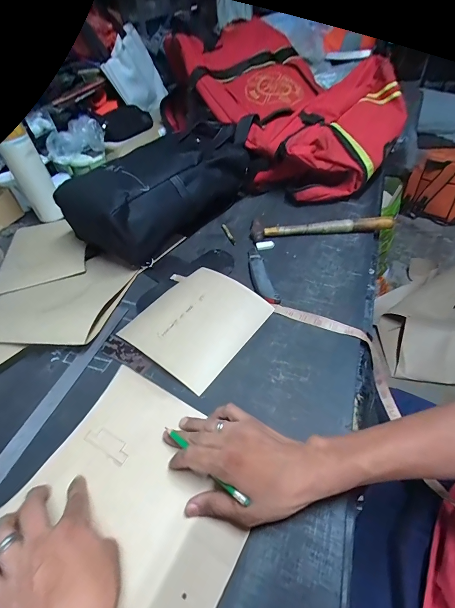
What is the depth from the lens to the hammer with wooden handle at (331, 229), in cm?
68.5
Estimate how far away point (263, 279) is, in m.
0.595
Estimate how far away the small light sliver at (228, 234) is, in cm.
71.0
